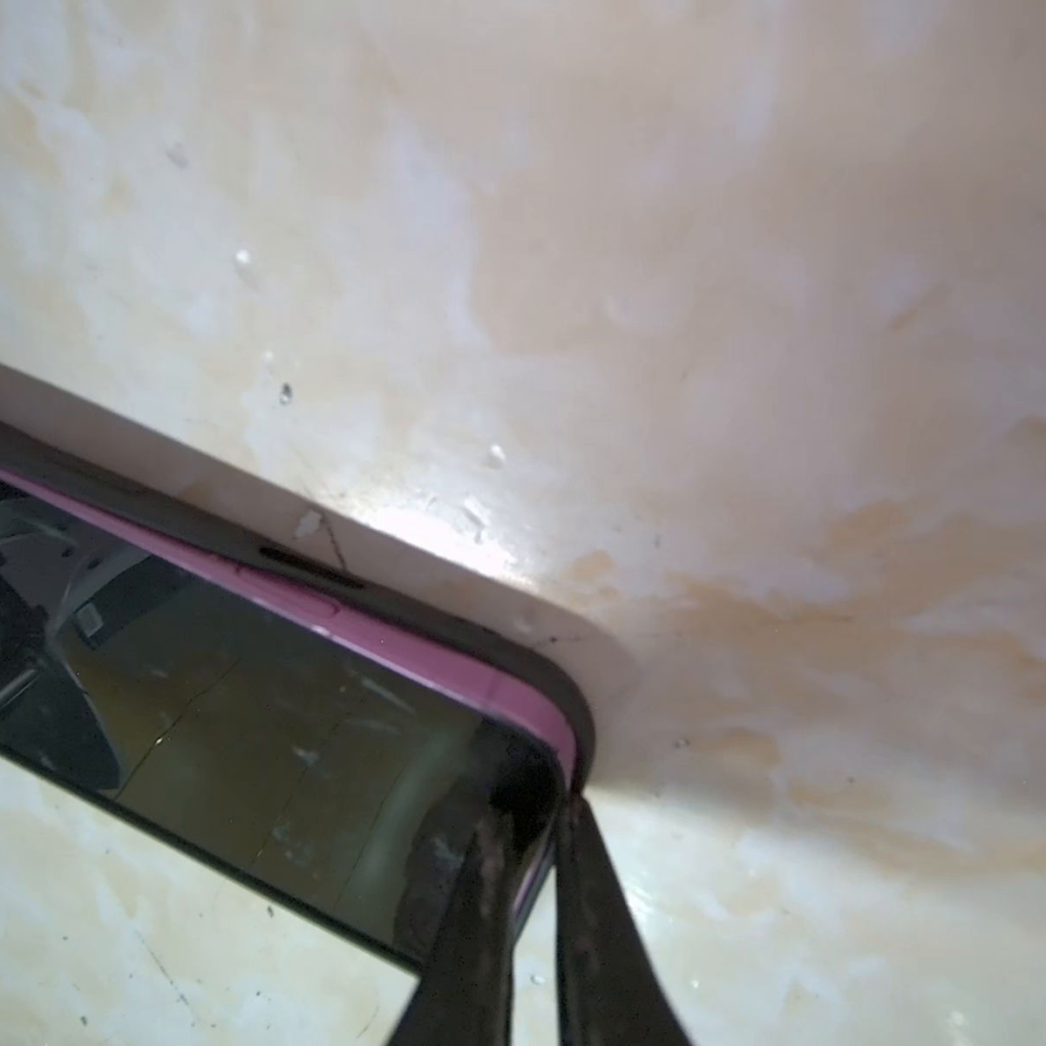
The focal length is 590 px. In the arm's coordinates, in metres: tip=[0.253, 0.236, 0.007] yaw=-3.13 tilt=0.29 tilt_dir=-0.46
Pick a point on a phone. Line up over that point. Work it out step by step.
Phone: pixel (296, 721)
Where the gripper would land: (539, 778)
Error right in the picture: about -0.041 m
Error up in the picture: about 0.009 m
Picture right, in the arm's axes = (cos(yaw), sin(yaw)) = (cos(-3.13), sin(-3.13)) = (-1.000, -0.012)
Picture up, in the arm's axes = (-sin(yaw), cos(yaw)) = (0.012, -1.000)
Move = error right * picture right + error up * picture up = -0.041 * (-1.000, -0.012) + 0.009 * (0.012, -1.000) = (0.041, -0.009) m
New position = tip + move = (0.253, 0.236) + (0.041, -0.009) = (0.294, 0.227) m
Distance to move = sqrt(0.041^2 + (-0.009)^2) = 0.042 m
Lined up before the move (within 0.02 m)? 0.042 >= 0.02, so no
